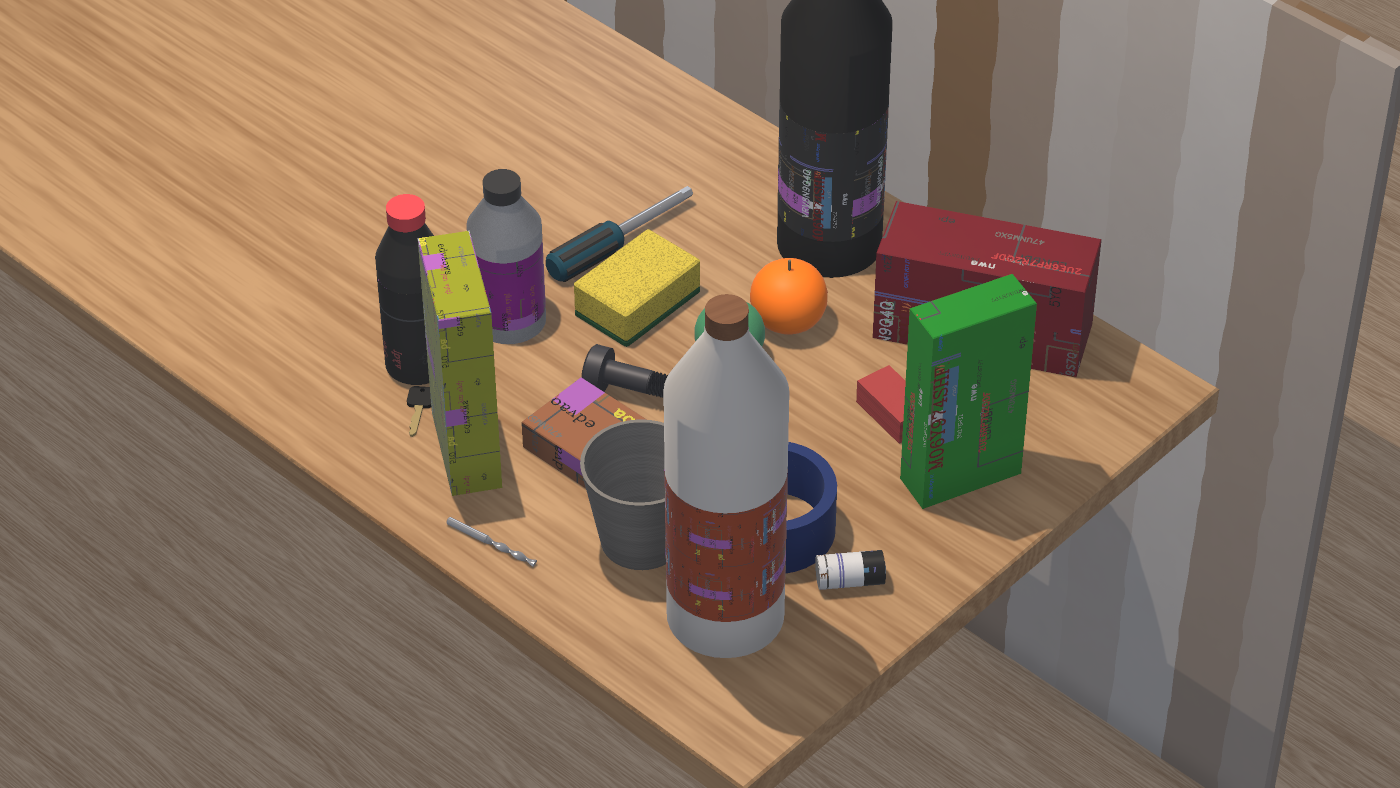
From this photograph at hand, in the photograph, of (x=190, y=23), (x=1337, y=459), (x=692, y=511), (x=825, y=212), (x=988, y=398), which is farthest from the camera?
(x=1337, y=459)

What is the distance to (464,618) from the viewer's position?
11.346 feet

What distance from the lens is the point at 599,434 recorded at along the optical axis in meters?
2.530

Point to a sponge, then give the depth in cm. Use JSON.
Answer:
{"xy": [637, 287], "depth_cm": 271.8}

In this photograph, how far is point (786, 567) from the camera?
8.330ft

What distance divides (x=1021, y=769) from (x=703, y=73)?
2.463 ft

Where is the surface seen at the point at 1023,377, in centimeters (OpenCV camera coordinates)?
(24.4, -1.2, 254.1)

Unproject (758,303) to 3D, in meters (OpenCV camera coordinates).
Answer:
(0.047, -0.073, 2.703)

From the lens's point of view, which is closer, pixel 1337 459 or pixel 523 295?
pixel 523 295

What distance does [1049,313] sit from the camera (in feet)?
8.709

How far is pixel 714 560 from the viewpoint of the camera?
2410 mm

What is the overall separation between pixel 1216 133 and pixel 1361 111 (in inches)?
6.38

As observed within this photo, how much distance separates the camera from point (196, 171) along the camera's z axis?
2878 mm

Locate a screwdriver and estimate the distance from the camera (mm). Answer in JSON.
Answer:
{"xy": [603, 240], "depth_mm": 2779}

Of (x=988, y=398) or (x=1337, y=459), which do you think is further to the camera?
(x=1337, y=459)

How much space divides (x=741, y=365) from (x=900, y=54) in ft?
2.595

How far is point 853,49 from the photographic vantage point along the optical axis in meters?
2.617

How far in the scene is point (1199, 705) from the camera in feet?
10.603

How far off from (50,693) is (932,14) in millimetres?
1148
